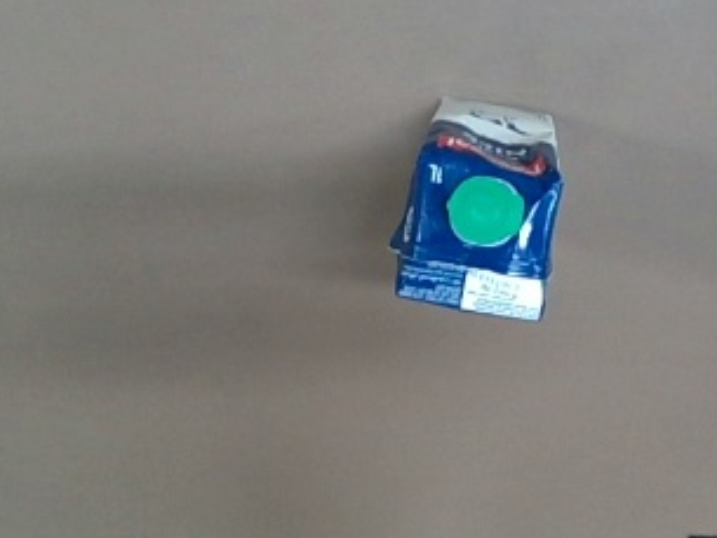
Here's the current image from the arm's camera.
**From this vantage point, how far off is the spot at (520,179)?**
about 419 mm

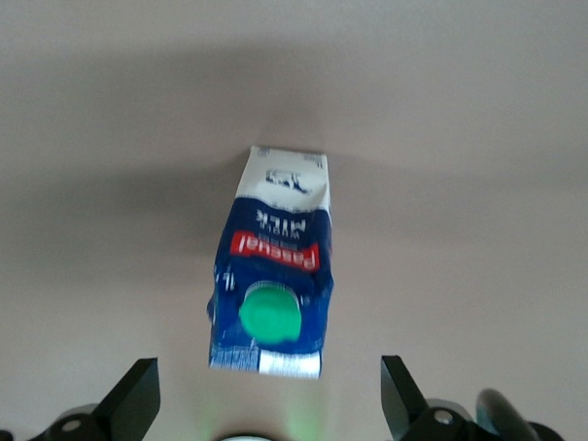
**From this vantage point, how far off is the spot at (161,337)?**
about 498 mm

